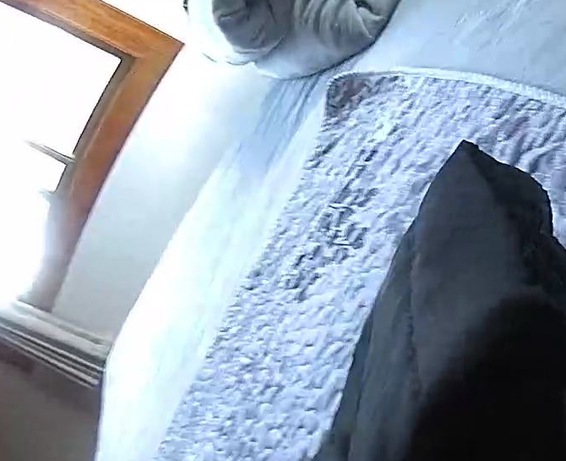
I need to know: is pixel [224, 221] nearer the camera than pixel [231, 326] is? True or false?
false
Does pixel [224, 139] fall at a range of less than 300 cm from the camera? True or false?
true
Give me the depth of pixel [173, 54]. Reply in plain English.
Roughly 206.8 cm.
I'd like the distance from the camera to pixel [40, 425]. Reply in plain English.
251.2 cm from the camera.
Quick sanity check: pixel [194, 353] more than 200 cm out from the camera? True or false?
false
